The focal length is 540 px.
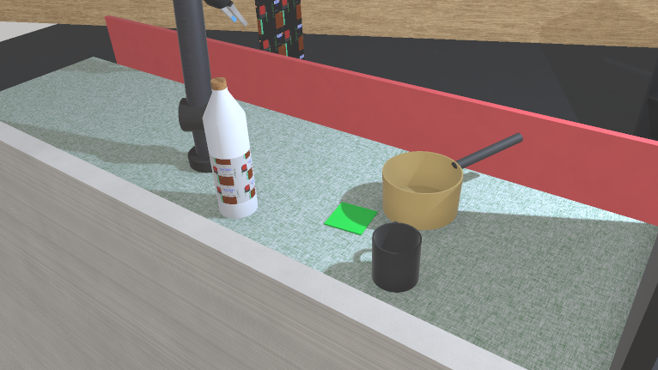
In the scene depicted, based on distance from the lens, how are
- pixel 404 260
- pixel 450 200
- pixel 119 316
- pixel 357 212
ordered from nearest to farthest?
pixel 119 316 < pixel 404 260 < pixel 450 200 < pixel 357 212

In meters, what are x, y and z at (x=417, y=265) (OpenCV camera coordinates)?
(0.160, 0.147, 0.989)

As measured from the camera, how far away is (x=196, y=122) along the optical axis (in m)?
1.30

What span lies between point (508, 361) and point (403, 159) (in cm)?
98.5

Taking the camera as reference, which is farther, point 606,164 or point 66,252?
point 606,164

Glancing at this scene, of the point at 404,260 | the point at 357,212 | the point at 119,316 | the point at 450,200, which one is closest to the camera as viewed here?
the point at 119,316

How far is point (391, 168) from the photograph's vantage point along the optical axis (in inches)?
48.27

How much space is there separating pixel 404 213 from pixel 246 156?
1.158 ft

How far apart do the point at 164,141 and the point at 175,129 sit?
0.235ft

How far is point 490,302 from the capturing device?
3.199ft

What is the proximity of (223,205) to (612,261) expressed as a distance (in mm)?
797

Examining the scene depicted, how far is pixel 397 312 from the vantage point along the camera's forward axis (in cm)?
29.5

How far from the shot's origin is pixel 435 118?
1448 mm

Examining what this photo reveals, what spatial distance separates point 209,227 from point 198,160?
3.373ft

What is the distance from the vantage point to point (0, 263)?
0.69 meters

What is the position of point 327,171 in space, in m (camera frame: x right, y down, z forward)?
(-0.003, -0.034, 1.358)

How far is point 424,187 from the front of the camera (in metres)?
1.28

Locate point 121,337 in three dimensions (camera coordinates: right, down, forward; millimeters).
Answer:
(-211, 155, 546)

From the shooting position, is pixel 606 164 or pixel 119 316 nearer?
pixel 119 316

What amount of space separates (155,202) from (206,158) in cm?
99.4

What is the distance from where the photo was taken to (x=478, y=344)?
899 mm

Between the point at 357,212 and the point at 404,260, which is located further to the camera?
the point at 357,212

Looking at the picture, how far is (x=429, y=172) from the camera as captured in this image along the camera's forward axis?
1.26 meters
